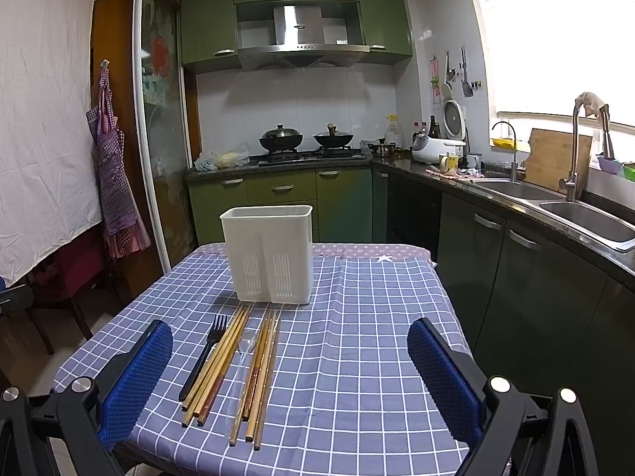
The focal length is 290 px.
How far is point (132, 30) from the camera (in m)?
0.995
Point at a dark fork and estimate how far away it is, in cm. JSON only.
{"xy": [217, 331], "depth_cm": 43.1}
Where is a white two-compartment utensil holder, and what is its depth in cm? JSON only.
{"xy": [269, 240], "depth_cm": 45.2}
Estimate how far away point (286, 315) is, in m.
0.461
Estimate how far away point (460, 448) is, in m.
0.196
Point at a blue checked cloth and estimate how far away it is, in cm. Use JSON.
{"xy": [355, 435], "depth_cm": 24.4}
